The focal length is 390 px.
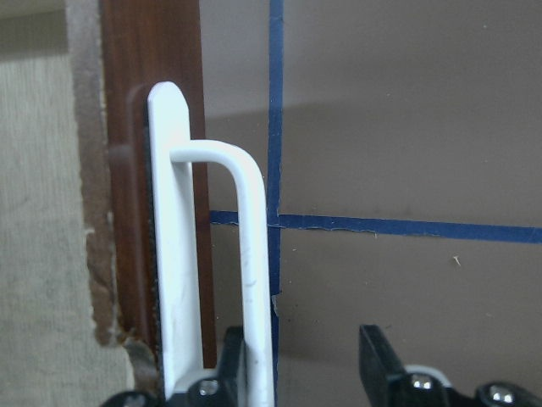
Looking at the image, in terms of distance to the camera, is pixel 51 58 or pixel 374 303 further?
pixel 374 303

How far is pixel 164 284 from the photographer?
130mm

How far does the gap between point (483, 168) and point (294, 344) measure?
172mm

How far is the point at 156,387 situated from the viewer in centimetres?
11.4

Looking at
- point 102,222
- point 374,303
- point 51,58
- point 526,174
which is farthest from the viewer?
point 374,303

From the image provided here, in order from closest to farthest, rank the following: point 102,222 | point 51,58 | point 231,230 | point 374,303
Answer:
point 102,222
point 51,58
point 374,303
point 231,230

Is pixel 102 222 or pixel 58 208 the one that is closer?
pixel 102 222

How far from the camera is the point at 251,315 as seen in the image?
0.436 feet

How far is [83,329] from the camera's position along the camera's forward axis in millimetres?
190

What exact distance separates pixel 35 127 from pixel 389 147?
0.20m

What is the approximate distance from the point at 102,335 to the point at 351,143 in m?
0.20

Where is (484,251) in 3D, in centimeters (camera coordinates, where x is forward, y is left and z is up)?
(24.2, -13.1, -2.9)

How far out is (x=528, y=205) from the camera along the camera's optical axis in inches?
9.20

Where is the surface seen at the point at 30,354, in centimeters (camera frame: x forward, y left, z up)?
(19.7, 12.2, -7.5)

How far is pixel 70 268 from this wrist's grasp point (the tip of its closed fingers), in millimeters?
116

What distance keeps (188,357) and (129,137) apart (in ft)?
0.26

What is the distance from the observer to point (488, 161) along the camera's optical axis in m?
0.24

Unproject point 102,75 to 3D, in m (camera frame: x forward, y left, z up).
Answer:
(0.106, 0.046, 0.035)

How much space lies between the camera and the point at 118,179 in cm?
11.2

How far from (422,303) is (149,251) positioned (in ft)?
0.64

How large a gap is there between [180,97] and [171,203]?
38mm

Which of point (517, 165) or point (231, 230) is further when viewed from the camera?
point (231, 230)

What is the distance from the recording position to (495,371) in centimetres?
24.4

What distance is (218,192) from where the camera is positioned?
0.29 metres

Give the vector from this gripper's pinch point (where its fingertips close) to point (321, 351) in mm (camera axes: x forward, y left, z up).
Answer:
(116, -22, -45)

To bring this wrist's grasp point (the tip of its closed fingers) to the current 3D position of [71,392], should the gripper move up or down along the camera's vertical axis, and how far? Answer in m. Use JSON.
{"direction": "down", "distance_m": 0.035}

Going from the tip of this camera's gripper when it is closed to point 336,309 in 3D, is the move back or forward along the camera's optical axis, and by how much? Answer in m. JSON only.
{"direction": "forward", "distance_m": 0.111}
